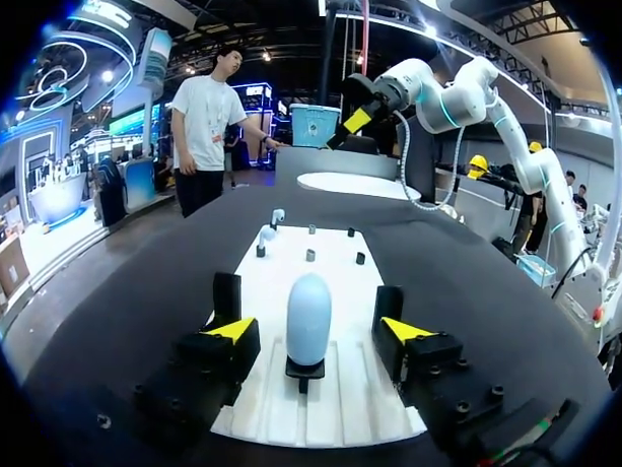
(1) From this vantage point, how far off is the small black stand at (305, 370)?
Solution: The picture puts the small black stand at (305, 370) at a depth of 9.3cm.
(2) The spot at (417, 162) vs the spot at (445, 125): is the first one nearer the camera?
Solution: No
(3) Estimate the real-world distance between the small black stand at (305, 370) and the spot at (451, 107).
Solution: A string stretched from the small black stand at (305, 370) to the spot at (451, 107) would measure 51.4cm.
(4) Give the depth of the spot at (228, 256) relative to the camera.
Solution: The spot at (228, 256) is at a depth of 25.4cm.
(5) Relative to the spot at (343, 244), how far back does the spot at (298, 117) sit?
Solution: The spot at (298, 117) sits deeper in the scene than the spot at (343, 244), by 102.8cm.
(6) Along the viewing direction, how far away is the spot at (451, 107)?
Solution: From the viewpoint of this photo, the spot at (451, 107) is 32.6cm away.
